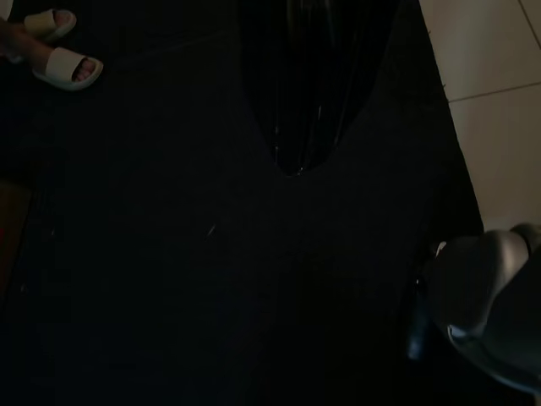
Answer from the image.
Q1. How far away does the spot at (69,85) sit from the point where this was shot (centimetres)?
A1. 91.8 cm.

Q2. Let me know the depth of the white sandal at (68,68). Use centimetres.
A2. 90.7 cm.

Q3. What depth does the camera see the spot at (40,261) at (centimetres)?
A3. 80.3 cm.

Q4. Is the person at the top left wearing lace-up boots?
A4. No, the person is wearing open-toed slide sandals.

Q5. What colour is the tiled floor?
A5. Off-white or beige

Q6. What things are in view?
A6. A dark mat, a pale tiled floor, a person's feet in sandals, a shiny dark pointed object, a brownish object at the left edge and a rounded grey object at the lower right.

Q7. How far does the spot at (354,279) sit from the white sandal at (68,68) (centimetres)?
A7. 92.1 cm.

